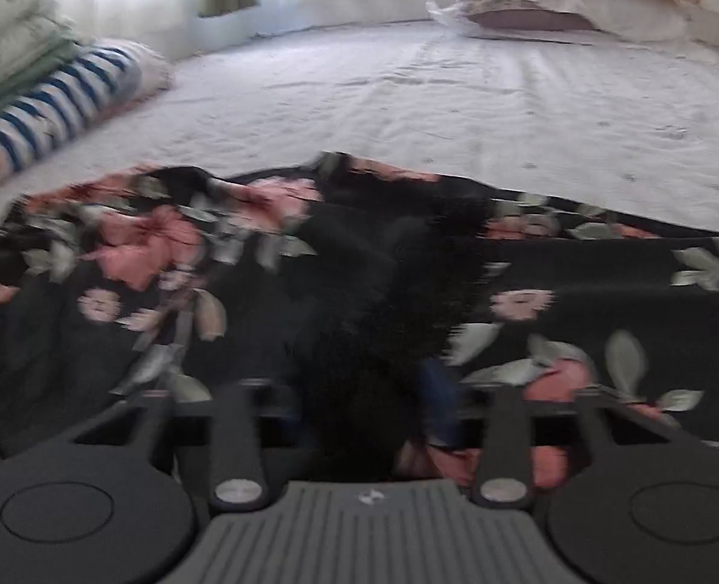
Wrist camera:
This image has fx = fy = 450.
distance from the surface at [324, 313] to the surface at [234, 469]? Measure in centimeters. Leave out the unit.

14.2

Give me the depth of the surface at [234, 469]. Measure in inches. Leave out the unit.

2.5

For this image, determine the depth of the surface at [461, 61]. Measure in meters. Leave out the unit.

0.757

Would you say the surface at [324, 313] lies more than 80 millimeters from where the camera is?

yes

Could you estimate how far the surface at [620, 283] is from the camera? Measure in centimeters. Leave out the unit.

19.5

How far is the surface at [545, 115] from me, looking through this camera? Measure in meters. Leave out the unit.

0.444

